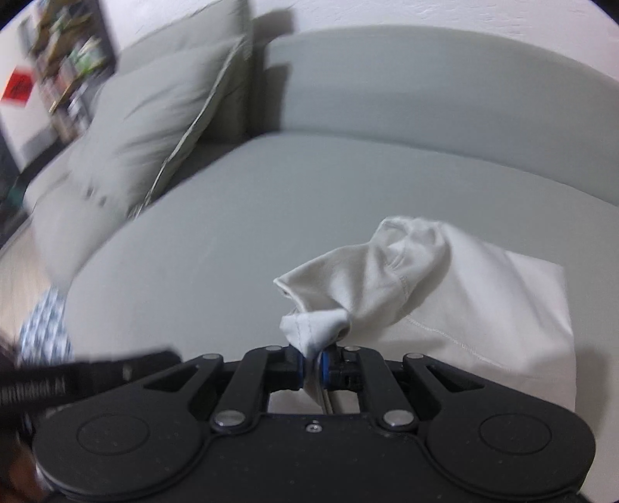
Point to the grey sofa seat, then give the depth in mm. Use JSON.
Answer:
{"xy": [232, 240], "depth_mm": 353}

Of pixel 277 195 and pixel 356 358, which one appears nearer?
pixel 356 358

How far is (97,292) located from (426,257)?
0.428 m

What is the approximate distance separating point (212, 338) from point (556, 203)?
49.3 cm

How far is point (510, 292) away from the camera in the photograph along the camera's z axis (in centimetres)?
20.3

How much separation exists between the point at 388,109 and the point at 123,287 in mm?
539

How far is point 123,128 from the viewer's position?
0.483 meters

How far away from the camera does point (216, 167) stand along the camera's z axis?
0.530 metres

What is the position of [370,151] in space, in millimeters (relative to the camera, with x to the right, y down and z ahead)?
(95, -206, 474)

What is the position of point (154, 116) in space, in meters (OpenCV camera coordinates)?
(-0.339, -0.315, 0.470)

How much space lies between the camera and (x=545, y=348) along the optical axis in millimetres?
174

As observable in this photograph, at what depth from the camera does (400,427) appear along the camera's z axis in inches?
2.07

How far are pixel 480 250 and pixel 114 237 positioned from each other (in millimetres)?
549

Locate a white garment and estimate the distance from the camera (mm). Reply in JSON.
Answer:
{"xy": [445, 294], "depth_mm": 210}

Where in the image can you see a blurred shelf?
(66, 58)

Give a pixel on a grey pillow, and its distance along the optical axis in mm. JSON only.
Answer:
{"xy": [147, 128], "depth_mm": 471}

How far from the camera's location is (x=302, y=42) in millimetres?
503

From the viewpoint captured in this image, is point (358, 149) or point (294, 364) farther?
point (358, 149)

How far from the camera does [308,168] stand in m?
0.457

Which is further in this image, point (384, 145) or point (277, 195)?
point (384, 145)

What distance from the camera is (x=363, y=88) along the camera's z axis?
0.483 meters
